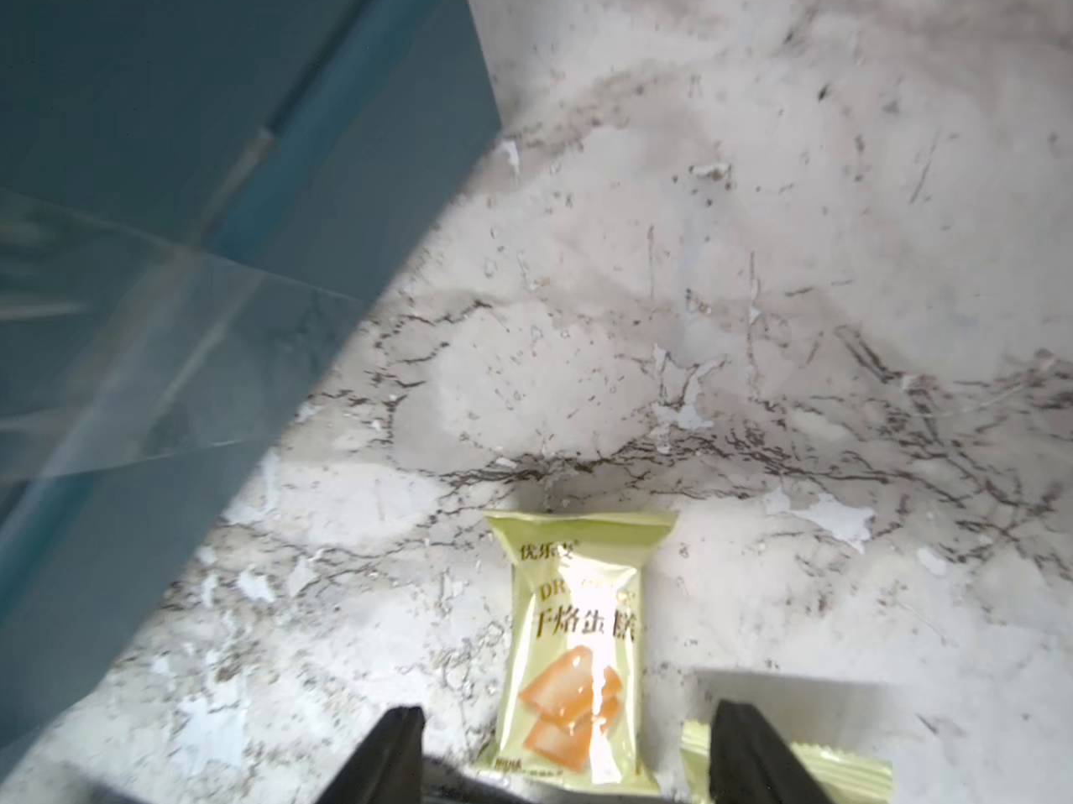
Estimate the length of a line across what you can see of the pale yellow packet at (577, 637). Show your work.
Actual size ≈ 7.4 cm
Edge pixels: (573, 789), (581, 514)
Size in the image = √((581 - 573)² + (789 - 514)²) = 275 px
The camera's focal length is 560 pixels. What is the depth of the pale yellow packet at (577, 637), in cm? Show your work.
Distance from the camera = focal length · actual size / size in the image = 560 · 7.4 / 275 = 15.1 cm
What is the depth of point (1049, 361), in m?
0.165
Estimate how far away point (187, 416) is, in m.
0.120
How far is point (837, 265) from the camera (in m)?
0.167
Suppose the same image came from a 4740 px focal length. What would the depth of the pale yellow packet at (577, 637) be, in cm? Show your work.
Distance from the camera = focal length · actual size / size in the image = 4740 · 7.4 / 275 = 127.5 cm
